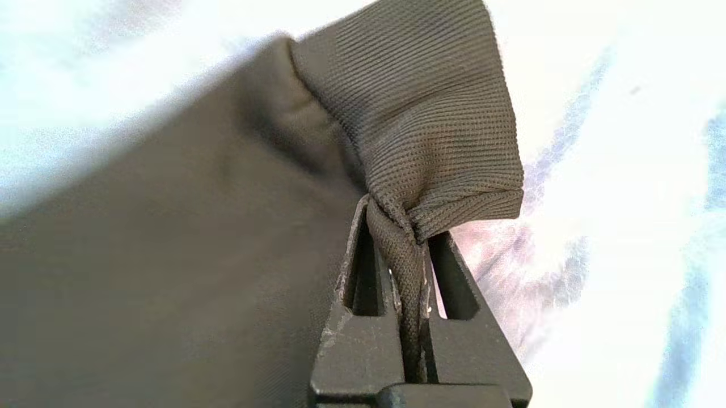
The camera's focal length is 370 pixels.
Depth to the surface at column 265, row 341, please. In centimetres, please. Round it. ~14 cm
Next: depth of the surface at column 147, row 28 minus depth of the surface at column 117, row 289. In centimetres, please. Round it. ~3 cm
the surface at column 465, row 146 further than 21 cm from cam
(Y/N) N
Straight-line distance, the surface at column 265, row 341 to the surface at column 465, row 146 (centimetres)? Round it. ~11 cm
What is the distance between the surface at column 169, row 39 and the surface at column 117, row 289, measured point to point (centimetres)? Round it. ~12 cm
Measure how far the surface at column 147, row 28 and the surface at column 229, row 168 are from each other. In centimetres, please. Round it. ~9 cm
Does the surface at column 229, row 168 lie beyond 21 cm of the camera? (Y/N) N
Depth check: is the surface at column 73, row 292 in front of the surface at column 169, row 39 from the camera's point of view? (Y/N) Y
